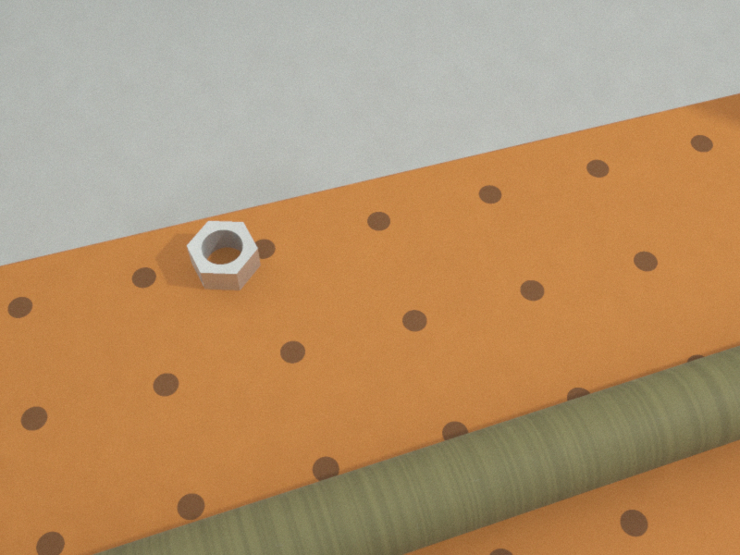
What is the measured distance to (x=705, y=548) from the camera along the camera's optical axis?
0.272 m

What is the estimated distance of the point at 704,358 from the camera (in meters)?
0.280

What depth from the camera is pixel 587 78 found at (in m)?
1.551

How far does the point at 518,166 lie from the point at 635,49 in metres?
1.336

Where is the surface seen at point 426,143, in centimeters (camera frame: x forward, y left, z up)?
(148.3, -8.4, 19.8)

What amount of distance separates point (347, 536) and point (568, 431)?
0.064 m

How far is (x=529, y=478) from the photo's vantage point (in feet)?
0.847

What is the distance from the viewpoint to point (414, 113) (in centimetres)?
151.3

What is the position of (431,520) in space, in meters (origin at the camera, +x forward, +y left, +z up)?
(0.254, -0.016, -0.062)

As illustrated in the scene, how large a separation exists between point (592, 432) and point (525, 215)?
0.298 feet

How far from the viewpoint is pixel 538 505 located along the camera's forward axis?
264 millimetres

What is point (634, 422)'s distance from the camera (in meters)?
0.264

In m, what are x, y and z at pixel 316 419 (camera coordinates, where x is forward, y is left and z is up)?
(0.292, 0.016, -0.041)

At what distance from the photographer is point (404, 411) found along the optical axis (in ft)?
0.962

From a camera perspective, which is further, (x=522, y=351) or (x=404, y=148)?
(x=404, y=148)

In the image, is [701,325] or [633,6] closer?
[701,325]

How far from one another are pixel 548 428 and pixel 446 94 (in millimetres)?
1311

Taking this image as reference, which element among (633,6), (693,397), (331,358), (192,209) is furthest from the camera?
(633,6)

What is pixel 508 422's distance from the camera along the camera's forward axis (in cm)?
27.0

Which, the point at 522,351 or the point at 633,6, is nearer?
the point at 522,351

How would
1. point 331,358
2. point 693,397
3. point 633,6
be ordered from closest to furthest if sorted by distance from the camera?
point 693,397 → point 331,358 → point 633,6
